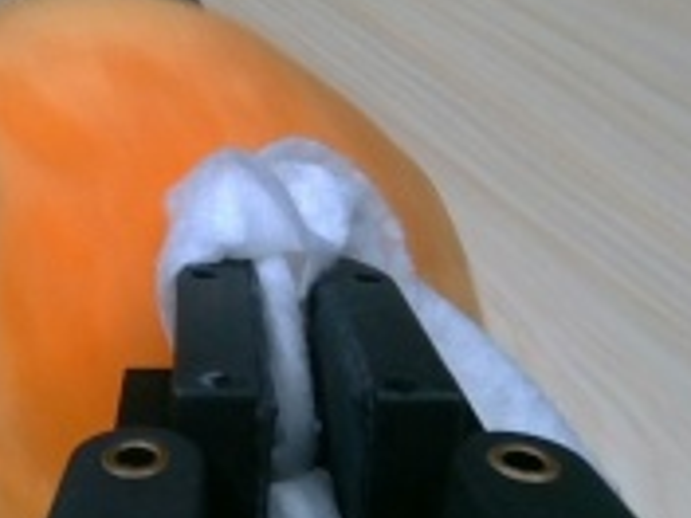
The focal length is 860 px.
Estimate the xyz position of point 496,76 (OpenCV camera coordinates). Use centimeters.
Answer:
(5.1, -6.4, 31.3)

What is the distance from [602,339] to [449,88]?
112 mm

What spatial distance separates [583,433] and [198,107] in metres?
0.138

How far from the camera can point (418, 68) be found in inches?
12.41

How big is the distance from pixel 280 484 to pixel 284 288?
0.023m

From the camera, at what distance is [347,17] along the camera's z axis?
1.106ft

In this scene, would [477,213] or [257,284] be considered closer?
[257,284]

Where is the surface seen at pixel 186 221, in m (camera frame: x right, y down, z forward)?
(-0.020, -0.005, 0.102)

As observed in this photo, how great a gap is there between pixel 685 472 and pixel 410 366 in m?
0.154

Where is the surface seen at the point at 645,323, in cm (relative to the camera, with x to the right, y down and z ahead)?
(7.7, 1.7, 24.1)

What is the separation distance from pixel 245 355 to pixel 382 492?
0.017 m

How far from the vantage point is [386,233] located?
0.119 meters

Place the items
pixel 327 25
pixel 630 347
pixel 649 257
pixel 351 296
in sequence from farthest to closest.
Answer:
pixel 327 25, pixel 649 257, pixel 630 347, pixel 351 296

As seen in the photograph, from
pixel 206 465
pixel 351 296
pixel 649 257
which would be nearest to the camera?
pixel 206 465

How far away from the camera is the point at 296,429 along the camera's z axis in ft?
0.289

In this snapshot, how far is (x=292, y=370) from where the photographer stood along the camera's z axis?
91mm

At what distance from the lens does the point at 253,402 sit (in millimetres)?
73

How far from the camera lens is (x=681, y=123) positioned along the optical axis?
297mm

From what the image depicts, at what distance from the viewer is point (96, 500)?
0.061 metres

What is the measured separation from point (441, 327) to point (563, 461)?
0.110 ft

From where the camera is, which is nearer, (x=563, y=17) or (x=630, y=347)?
(x=630, y=347)

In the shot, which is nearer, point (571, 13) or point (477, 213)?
point (477, 213)

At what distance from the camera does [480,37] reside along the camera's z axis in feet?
1.081
